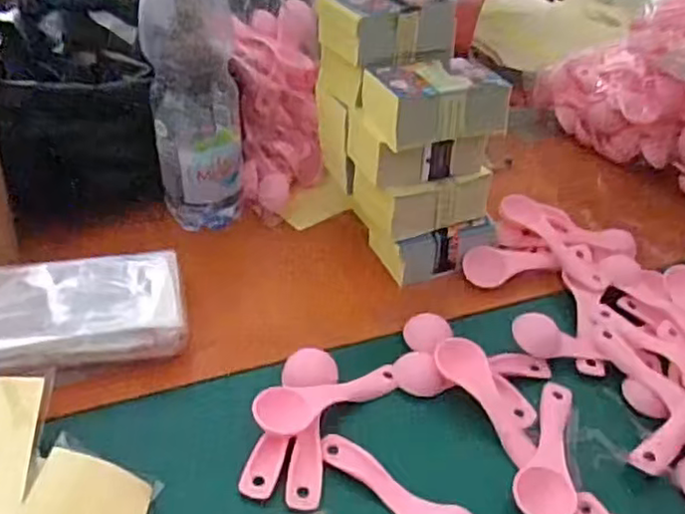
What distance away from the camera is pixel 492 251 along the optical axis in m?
0.56

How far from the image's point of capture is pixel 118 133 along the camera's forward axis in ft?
1.80

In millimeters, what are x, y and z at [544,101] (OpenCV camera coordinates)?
(233, -180, 770)

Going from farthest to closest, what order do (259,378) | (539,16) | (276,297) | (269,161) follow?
(539,16)
(269,161)
(276,297)
(259,378)

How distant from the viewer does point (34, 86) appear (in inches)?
20.47

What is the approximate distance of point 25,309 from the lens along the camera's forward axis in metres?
0.45

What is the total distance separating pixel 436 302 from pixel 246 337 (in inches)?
5.84

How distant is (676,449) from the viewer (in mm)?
419

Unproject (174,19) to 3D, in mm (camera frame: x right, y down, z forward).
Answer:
(-117, -165, 470)

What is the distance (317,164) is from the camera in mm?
625

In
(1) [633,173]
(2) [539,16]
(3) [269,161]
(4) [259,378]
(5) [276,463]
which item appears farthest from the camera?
(2) [539,16]

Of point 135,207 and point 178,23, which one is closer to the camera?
point 178,23

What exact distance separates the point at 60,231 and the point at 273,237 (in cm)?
17.0

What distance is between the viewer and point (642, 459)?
41.8 centimetres

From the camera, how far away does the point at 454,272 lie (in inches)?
21.53

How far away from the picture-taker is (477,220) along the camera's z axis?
54.7 centimetres

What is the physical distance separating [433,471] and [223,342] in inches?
6.67

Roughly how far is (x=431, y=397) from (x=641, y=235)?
36.3 cm

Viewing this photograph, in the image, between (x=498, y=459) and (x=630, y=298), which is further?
(x=630, y=298)

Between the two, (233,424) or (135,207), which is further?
(135,207)

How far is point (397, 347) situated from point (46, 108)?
327 mm

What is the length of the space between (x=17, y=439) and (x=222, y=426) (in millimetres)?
117

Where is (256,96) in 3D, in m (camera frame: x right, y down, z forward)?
(-0.078, -0.146, 0.609)
